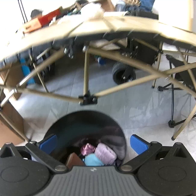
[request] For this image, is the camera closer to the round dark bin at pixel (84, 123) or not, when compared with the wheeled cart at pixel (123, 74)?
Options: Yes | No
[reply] Yes
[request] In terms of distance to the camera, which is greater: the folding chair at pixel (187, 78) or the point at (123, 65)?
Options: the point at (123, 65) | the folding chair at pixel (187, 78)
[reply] the point at (123, 65)
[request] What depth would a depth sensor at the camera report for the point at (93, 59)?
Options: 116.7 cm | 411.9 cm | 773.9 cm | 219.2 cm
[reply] 116.7 cm
